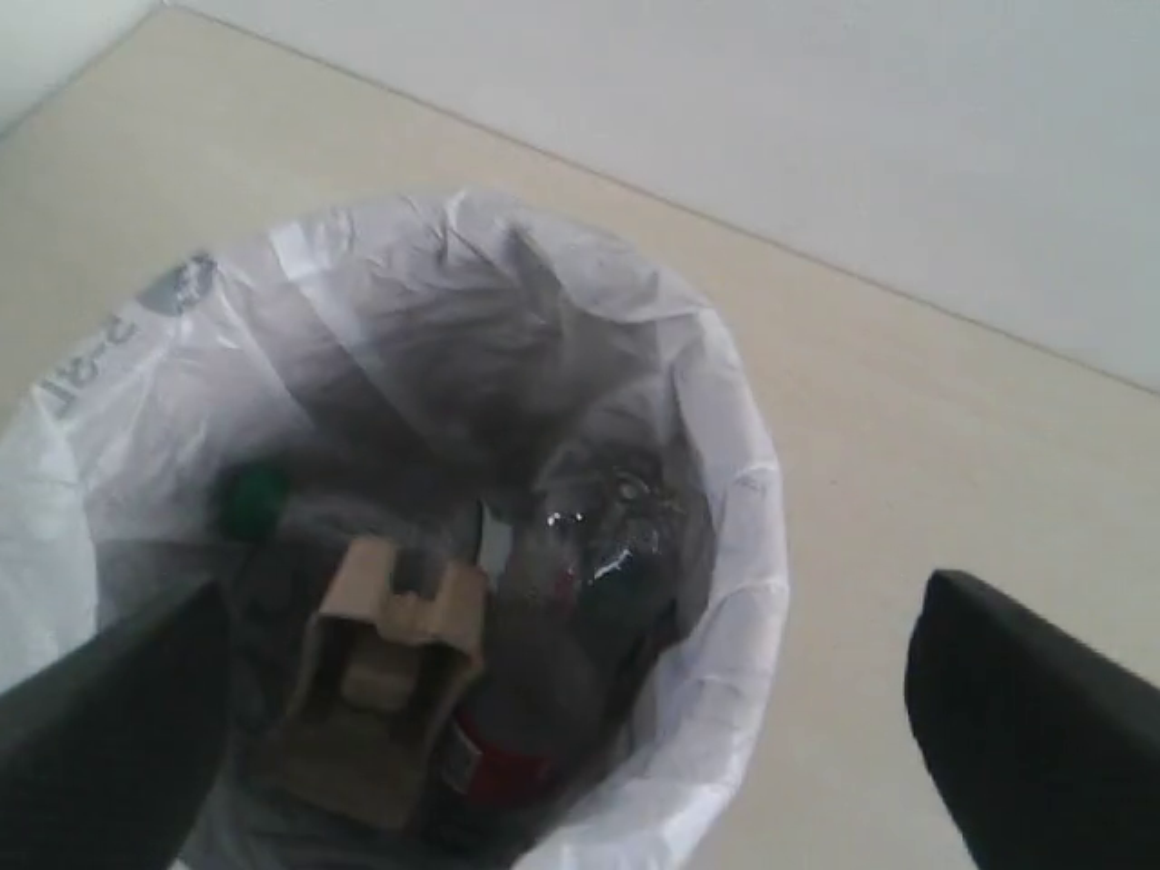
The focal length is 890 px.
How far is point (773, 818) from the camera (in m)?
0.428
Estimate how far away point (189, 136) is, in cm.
69.1
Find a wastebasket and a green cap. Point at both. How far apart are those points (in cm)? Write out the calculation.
Wastebasket: at (734, 546), depth ≈ 24.2 cm
Green cap: at (256, 499), depth ≈ 38.0 cm
Offset in the image plane ≈ 17.8 cm
Depth offset = 38.0 - 24.2 = 13.8 cm
Distance = sqrt(offset in the image plane^2 + depth offset^2) = sqrt(17.8^2 + 13.8^2) = 22.5 cm
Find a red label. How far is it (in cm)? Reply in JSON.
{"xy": [517, 758], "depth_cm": 34.9}
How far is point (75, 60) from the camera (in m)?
0.742
